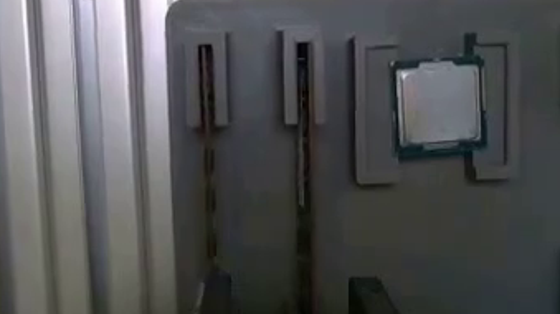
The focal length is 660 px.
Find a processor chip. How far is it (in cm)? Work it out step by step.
Location: (438, 114)
Edges: (436, 60), (442, 154)
Apparent size = √((442 - 436)² + (154 - 60)²) = 94 px
Actual size ≈ 3.7 cm
Distance = focal length × actual size / apparent size = 660 × 3.7 / 94 = 26.0 cm
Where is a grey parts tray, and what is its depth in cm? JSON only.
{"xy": [465, 235], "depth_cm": 26.7}
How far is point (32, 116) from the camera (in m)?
0.268
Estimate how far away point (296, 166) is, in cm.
26.2
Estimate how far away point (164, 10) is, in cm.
26.5
